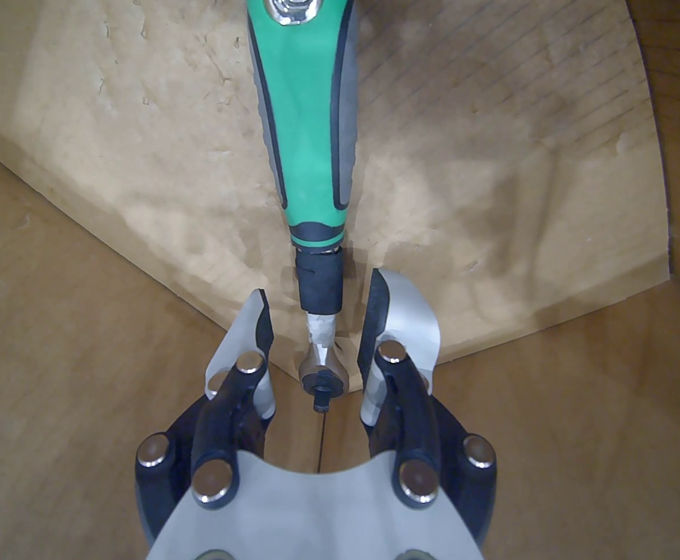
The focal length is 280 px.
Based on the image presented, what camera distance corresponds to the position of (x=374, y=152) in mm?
104

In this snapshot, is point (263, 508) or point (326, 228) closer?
point (263, 508)

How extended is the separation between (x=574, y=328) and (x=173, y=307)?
21.6 centimetres

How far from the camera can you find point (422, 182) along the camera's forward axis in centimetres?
11.0

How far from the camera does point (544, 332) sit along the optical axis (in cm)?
15.2

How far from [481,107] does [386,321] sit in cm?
7.9

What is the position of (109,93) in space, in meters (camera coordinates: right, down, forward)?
(-0.086, -0.070, 0.094)

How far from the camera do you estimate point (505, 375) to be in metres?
0.151

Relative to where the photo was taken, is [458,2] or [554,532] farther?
[554,532]

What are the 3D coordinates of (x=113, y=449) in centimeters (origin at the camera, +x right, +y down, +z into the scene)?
(-9.3, 7.0, 10.6)

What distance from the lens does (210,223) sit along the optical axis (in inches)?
4.99

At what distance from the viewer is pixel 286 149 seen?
0.265 ft

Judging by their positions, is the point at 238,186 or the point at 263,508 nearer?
the point at 263,508

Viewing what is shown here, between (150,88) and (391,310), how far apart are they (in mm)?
117

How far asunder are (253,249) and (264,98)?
0.074m

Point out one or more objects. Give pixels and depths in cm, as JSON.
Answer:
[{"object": "green-handled ratchet", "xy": [309, 120], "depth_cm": 7.5}]

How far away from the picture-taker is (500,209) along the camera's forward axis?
0.375 feet

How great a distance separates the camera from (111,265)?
136mm
